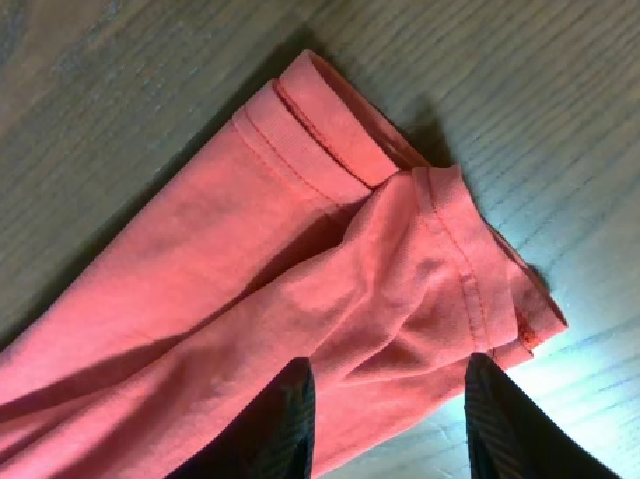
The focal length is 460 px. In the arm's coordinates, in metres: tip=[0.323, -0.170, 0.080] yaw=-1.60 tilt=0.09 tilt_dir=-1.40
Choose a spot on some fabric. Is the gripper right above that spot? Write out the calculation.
Fabric: pixel (314, 250)
Going straight down, the gripper lands at: (369, 235)
Error right in the image ≈ -0.022 m
Error up in the image ≈ -0.011 m
Image right, in the arm's axes = (cos(yaw), sin(yaw)) = (cos(-1.60), sin(-1.60)) = (-0.029, -1.000)
Image up, in the arm's axes = (-sin(yaw), cos(yaw)) = (1.000, -0.029)
Move = error right · image right + error up · image up = -0.022 · (-0.029, -1.000) + (-0.011) · (1.000, -0.029) = (-0.010, 0.022) m
Goal = tip + move = (0.323, -0.170) + (-0.010, 0.022) = (0.313, -0.148) m
Distance to move = √((-0.010)² + 0.022²) = 0.024 m
Lined up (within 0.02 m)? 0.024 ≥ 0.02, so no
